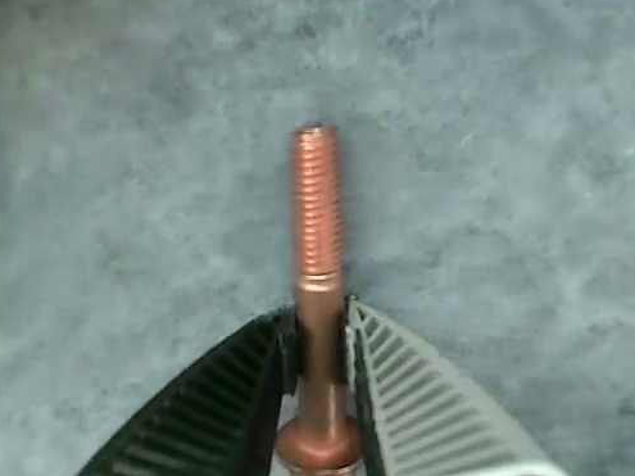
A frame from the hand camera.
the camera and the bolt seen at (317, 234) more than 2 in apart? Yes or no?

Yes

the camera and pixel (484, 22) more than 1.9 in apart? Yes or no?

Yes

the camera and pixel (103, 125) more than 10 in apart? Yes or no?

No

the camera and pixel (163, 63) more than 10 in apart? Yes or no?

No

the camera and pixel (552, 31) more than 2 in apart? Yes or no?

Yes

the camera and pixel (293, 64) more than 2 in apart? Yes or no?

Yes

